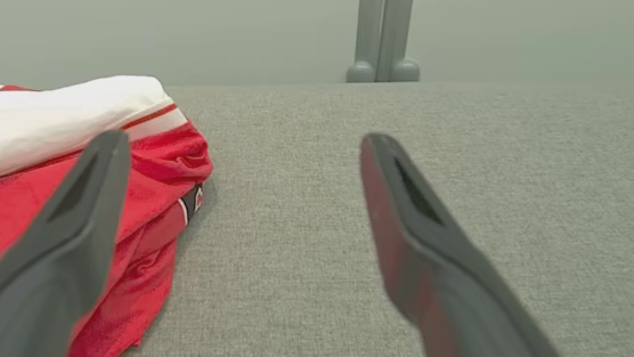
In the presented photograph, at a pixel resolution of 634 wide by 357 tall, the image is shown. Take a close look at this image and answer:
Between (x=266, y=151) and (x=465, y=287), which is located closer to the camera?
(x=465, y=287)

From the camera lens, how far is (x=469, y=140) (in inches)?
16.29

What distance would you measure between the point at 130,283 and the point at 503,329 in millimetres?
225

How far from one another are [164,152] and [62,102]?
63mm

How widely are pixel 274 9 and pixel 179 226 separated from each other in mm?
512

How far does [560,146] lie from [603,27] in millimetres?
503

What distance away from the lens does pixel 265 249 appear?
0.318 m

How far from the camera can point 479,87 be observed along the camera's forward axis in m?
0.489

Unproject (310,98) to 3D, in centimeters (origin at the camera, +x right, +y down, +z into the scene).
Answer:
(-0.5, -6.7, 46.3)

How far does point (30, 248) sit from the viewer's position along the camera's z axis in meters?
0.073

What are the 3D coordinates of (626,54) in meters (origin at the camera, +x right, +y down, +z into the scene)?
(0.440, -0.181, 0.852)

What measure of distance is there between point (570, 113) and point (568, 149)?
6.3 cm

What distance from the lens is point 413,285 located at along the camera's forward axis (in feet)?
0.283

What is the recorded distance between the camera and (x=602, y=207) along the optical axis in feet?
1.185

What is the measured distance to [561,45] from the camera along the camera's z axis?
83.1 centimetres

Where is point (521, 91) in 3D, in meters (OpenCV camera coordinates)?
(0.167, -0.074, 0.485)

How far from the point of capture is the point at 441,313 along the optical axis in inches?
3.07

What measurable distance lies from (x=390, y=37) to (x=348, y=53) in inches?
2.45

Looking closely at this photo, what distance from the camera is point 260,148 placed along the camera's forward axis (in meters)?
0.394
